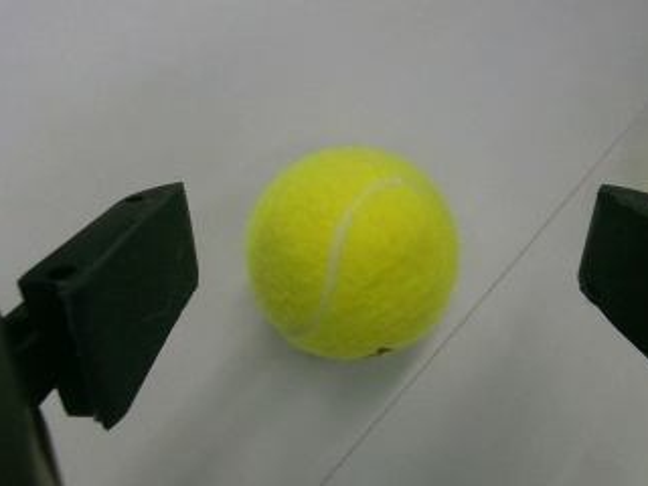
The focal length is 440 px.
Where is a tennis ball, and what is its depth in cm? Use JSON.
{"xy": [353, 248], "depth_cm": 11.0}
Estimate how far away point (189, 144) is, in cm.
18.1
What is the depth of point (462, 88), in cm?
21.2
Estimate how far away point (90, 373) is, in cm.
6.4
